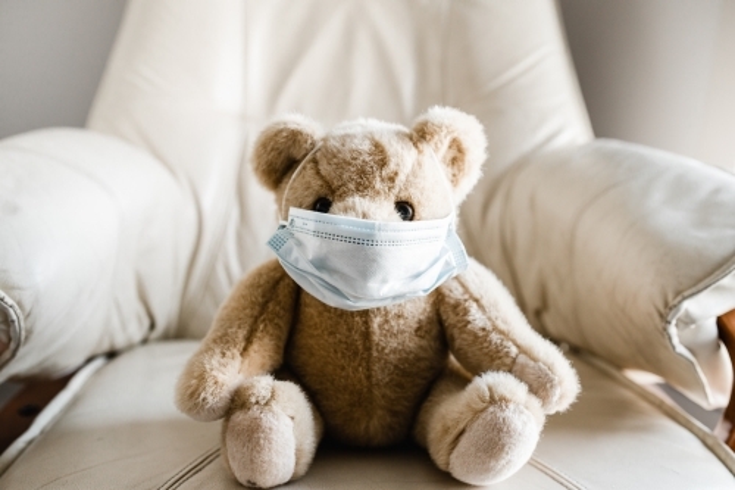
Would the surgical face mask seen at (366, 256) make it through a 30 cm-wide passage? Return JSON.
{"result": true}
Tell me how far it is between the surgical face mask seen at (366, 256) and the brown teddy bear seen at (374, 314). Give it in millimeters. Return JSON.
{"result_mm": 79}
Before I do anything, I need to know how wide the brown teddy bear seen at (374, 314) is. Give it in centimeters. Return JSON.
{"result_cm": 26.3}
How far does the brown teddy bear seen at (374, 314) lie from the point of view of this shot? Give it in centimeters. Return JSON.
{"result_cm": 81.5}
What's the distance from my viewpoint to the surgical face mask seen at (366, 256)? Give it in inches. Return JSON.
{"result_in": 29.6}
